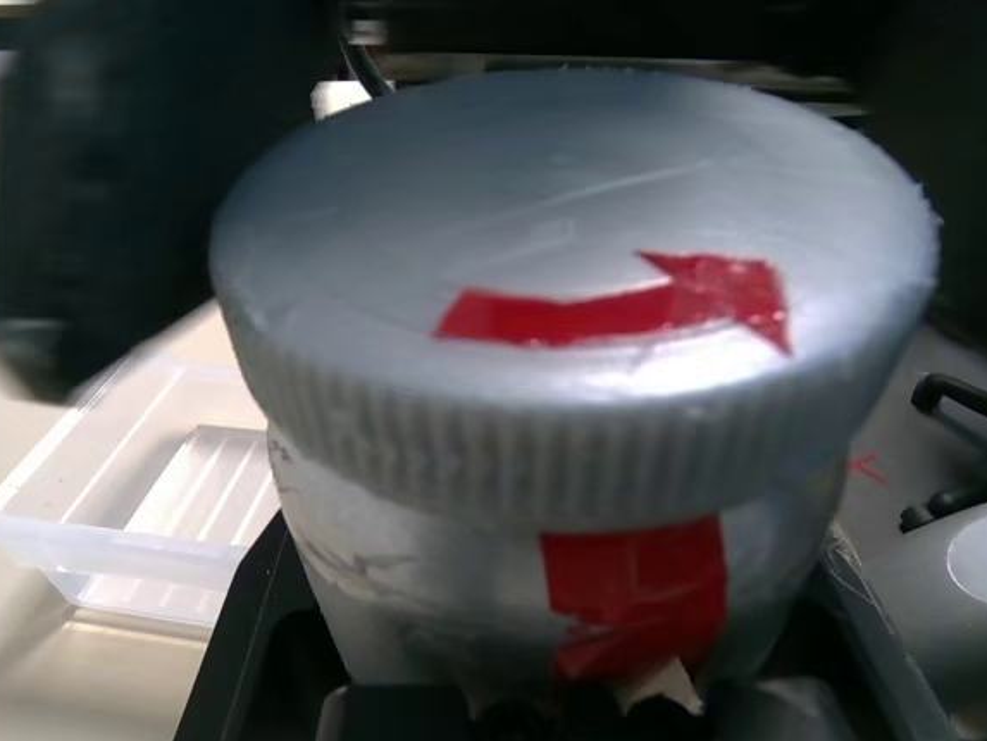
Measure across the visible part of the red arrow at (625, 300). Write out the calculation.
Physical size: about 2.5 cm
Endpoints: (460, 296), (787, 305)
Size in the image = sqrt((787 - 460)^2 + (305 - 296)^2) = 327 px
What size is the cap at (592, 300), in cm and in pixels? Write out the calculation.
Physical size: about 5.8 cm
Endpoints: (221, 300), (924, 300)
Size in the image = 924 - 221 = 703 px
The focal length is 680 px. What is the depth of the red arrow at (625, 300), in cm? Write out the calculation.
Distance from the camera = focal length * physical size / size in the image = 680 * 2.5 / 327 = 5.2 cm
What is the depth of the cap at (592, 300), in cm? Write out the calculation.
Distance from the camera = focal length * physical size / size in the image = 680 * 5.8 / 703 = 5.6 cm
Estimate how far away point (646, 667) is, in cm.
6.5
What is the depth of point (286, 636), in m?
0.078
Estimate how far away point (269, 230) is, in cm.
6.2
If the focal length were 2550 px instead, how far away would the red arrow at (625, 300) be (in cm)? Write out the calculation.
Distance from the camera = focal length * physical size / size in the image = 2550 * 2.5 / 327 = 19.5 cm
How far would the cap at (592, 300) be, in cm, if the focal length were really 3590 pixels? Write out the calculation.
Distance from the camera = focal length * physical size / size in the image = 3590 * 5.8 / 703 = 29.6 cm
